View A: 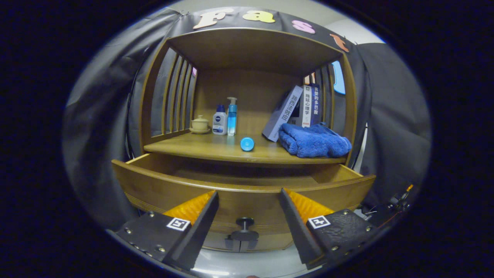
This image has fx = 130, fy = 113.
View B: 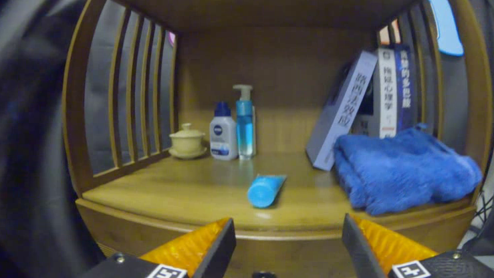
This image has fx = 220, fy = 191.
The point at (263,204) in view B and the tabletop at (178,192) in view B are 13.0cm apart.
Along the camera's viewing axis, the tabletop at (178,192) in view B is 29.4cm out.
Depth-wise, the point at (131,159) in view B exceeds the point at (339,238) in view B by 22.6cm.
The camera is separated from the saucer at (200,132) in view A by 48.8cm.
